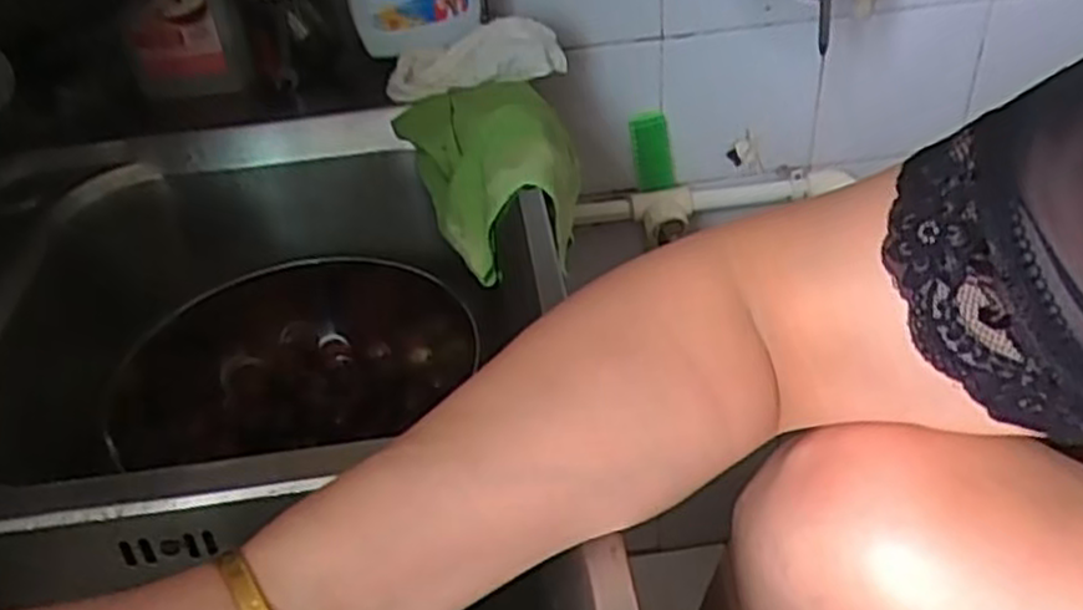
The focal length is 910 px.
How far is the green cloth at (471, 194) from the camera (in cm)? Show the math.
Endpoints: (479, 86), (561, 262)
Real size ≈ 14.0 cm
Size in pixels = sqrt((561 - 479)^2 + (262 - 86)^2) = 194 px
Distance from the camera = focal length * real size / size in pixels = 910 * 14.0 / 194 = 65.7 cm
